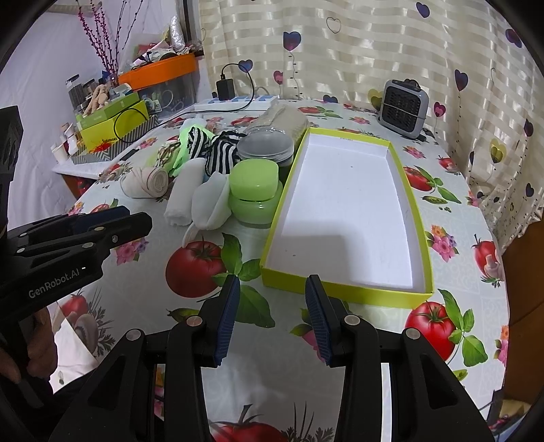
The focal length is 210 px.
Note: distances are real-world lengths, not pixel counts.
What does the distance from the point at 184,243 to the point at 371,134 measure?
429 mm

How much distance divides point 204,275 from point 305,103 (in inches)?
22.49

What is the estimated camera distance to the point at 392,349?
62 mm

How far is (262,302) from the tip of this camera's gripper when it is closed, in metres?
0.054

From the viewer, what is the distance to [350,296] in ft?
0.517

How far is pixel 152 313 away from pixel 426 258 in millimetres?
265

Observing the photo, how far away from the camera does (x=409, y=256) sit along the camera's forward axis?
18.9cm

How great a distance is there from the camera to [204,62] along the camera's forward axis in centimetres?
55.0

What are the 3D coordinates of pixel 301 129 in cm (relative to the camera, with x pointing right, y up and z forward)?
(4.9, 15.7, 30.6)

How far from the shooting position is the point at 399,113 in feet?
1.221

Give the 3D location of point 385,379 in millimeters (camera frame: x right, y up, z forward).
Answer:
(92, -123, 116)

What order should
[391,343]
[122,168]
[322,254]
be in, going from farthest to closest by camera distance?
[122,168], [322,254], [391,343]

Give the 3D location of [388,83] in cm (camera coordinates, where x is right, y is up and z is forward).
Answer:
(28.2, 34.9, 35.3)

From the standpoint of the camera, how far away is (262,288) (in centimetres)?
18.4

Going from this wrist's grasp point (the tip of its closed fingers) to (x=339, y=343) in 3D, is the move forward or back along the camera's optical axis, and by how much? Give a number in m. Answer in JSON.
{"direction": "back", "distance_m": 0.061}

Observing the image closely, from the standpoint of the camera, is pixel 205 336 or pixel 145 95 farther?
pixel 145 95

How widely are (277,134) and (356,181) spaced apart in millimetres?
127

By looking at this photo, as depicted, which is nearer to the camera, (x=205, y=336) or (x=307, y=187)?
(x=205, y=336)

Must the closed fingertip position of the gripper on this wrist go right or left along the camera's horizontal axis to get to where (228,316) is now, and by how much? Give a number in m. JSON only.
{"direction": "left", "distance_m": 0.020}

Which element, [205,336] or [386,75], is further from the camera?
[386,75]

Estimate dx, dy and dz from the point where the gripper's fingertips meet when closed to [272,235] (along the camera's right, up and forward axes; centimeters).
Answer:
(0.0, 3.0, 5.2)

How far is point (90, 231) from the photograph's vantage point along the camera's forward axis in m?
0.094

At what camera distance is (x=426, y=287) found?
0.142 m

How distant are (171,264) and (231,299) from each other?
0.139m

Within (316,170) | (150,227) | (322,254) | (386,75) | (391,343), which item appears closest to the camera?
(391,343)

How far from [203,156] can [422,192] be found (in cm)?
34.1

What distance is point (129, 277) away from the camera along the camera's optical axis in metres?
0.194
